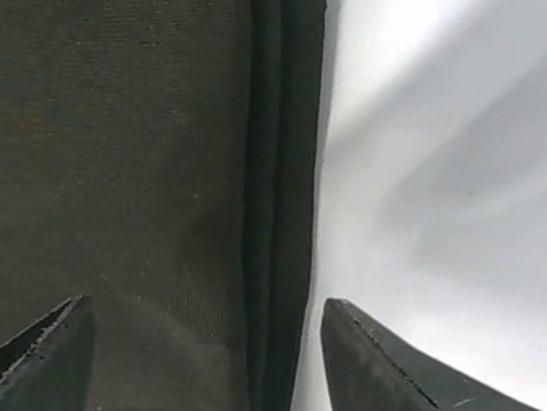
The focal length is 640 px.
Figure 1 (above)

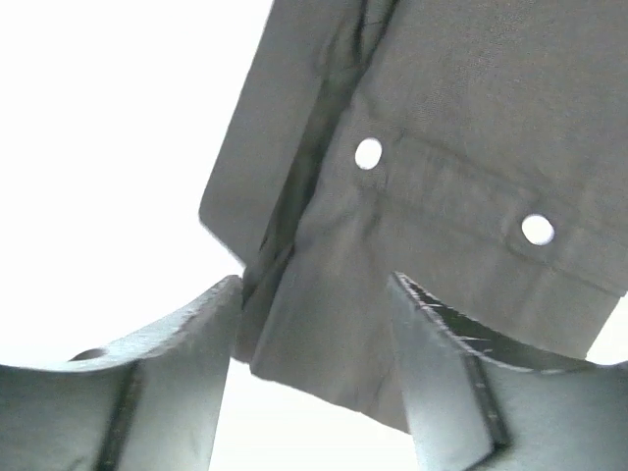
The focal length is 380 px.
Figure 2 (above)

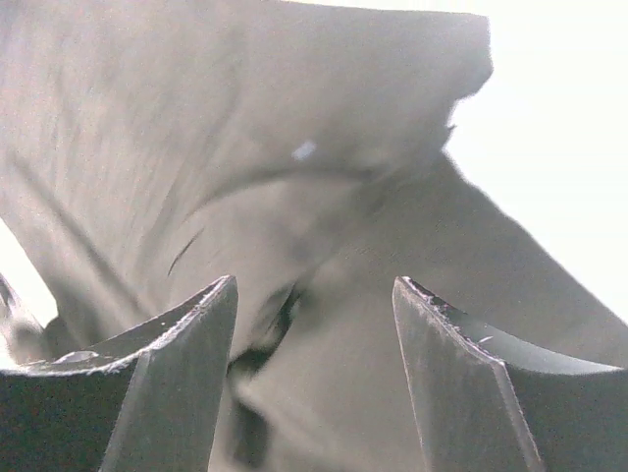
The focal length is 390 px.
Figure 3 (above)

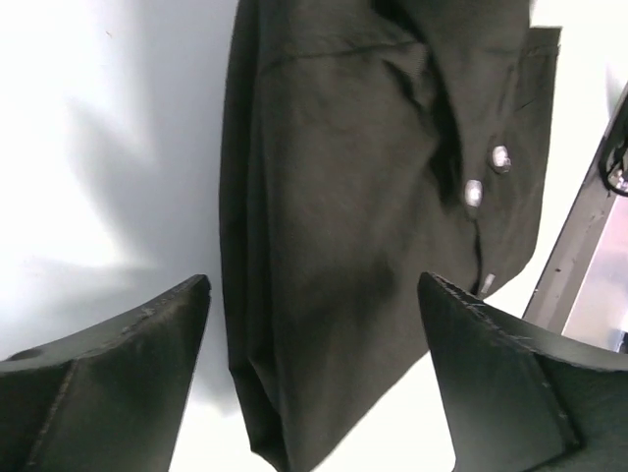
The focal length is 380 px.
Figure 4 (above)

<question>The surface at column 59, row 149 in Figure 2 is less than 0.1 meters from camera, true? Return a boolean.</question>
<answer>false</answer>
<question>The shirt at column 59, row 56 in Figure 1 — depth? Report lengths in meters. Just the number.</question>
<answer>0.166</answer>
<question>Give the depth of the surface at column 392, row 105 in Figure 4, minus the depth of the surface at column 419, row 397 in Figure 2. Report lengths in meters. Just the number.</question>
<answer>0.065</answer>
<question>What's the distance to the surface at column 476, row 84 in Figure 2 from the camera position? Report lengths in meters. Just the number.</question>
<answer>0.204</answer>
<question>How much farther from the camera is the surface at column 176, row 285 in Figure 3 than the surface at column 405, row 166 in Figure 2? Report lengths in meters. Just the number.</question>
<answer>0.102</answer>
